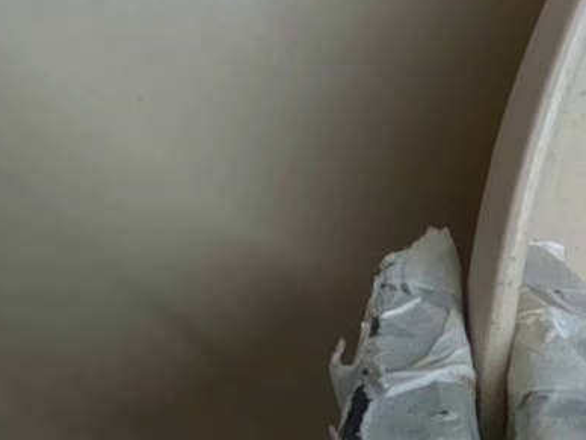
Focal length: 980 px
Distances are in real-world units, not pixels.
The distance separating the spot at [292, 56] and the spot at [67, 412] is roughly sixty-one millimetres.
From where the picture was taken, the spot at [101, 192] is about one hundred thirty-nine millimetres away.
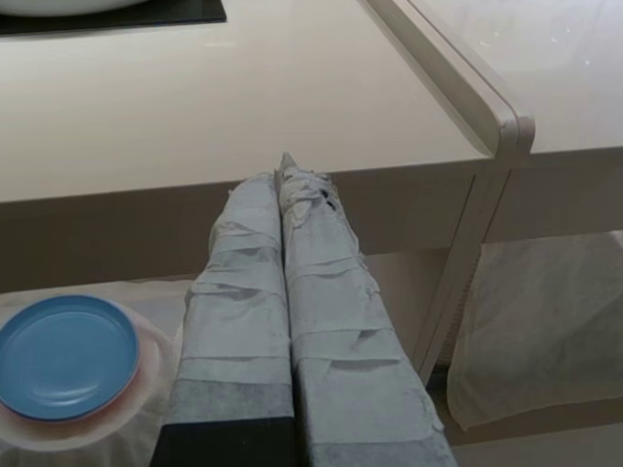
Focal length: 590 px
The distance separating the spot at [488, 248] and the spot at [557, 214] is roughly one hundred eighty-one millimetres.
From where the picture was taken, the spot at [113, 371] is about seven hundred thirty-one millimetres away.
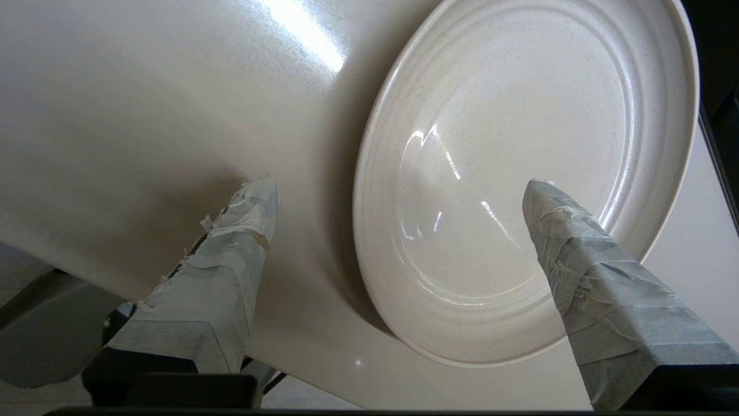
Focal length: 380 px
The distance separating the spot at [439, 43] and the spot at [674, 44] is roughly one hundred twenty-two millimetres.
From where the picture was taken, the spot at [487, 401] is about two hundred forty-eight millimetres away.
